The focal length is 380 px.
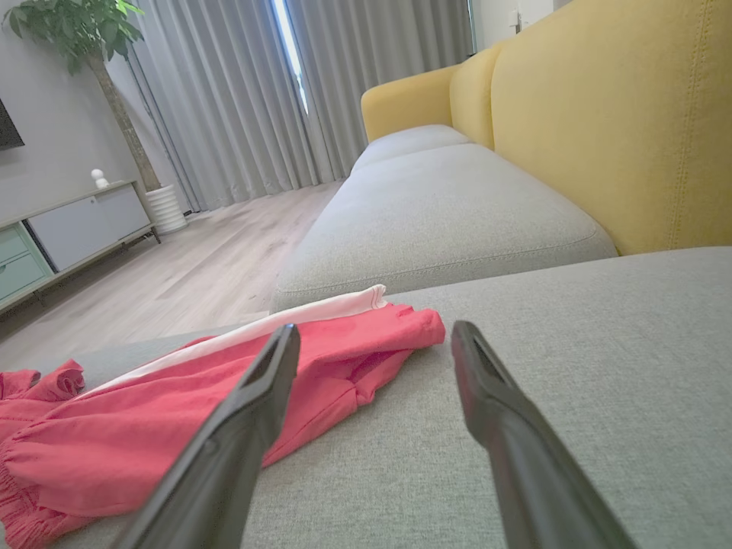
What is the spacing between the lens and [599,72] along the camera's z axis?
22.91 inches

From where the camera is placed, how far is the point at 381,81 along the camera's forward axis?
329.0 cm

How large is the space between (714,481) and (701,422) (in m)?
0.037

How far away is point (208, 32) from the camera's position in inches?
128.25

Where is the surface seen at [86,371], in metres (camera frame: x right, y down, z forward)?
(-0.315, 0.109, 0.414)

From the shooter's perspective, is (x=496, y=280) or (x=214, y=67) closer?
(x=496, y=280)

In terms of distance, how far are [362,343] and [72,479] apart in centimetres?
18.6

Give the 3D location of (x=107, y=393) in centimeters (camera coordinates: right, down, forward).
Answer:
(-19.5, 9.0, 27.6)

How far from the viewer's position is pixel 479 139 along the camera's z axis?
5.234ft

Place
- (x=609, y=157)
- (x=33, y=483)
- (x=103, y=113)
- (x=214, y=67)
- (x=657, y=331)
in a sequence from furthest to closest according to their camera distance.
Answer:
1. (x=214, y=67)
2. (x=103, y=113)
3. (x=609, y=157)
4. (x=657, y=331)
5. (x=33, y=483)

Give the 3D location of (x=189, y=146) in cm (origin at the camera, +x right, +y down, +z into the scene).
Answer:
(-165.5, -119.3, 362.9)

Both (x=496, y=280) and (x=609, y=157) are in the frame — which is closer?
(x=496, y=280)

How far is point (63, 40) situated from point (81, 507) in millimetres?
3453

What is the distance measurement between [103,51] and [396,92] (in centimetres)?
217.1

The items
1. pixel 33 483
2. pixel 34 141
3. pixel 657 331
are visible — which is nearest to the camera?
pixel 33 483

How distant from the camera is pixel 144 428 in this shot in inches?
8.69

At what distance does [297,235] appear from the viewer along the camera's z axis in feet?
7.114

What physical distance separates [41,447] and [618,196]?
70.6cm

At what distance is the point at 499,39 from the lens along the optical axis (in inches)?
90.12

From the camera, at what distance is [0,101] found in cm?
216.8

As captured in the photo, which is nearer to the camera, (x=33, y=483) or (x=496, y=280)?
(x=33, y=483)

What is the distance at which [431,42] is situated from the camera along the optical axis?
10.316 ft

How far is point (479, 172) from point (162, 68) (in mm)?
3553
